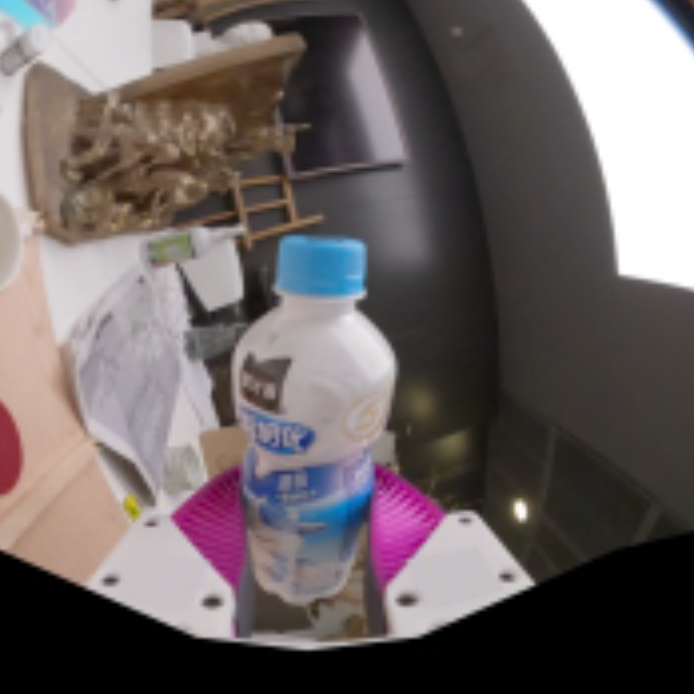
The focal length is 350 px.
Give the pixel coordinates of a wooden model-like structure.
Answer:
(181, 137)

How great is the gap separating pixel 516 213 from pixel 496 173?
1.120 ft

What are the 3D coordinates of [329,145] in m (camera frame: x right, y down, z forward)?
(-0.093, -1.380, 2.110)

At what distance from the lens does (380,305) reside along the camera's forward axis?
8.443 feet

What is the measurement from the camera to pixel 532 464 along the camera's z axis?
8.435 ft

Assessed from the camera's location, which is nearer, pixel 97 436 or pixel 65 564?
pixel 65 564

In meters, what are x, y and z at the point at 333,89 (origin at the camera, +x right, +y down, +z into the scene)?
(-0.047, -1.833, 1.992)

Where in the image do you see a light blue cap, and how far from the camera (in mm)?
(325,269), 95 mm

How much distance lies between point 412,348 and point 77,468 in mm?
2585

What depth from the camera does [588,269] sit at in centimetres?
158.1

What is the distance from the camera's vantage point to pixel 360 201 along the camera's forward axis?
234.4 cm

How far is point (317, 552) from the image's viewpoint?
123 millimetres

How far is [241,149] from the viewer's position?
0.572m

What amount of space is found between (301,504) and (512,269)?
2.671m

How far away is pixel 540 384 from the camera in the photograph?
92.28 inches

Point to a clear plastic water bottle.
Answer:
(313,428)

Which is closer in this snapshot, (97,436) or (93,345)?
(97,436)

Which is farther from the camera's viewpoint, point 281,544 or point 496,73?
point 496,73

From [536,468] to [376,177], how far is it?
2660 mm

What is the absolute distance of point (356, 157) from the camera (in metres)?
2.171
